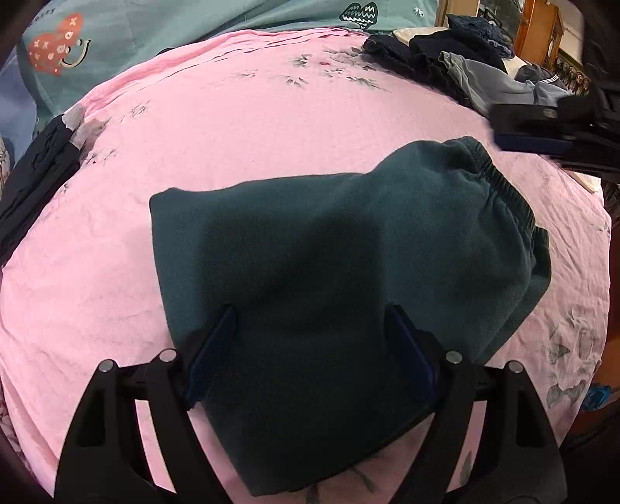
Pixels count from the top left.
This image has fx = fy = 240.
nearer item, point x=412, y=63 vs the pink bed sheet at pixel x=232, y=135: pink bed sheet at pixel x=232, y=135
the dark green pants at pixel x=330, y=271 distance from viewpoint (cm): 11.3
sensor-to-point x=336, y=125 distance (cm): 22.2
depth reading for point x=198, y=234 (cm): 11.6
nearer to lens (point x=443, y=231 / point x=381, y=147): point x=443, y=231
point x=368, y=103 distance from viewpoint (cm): 25.4
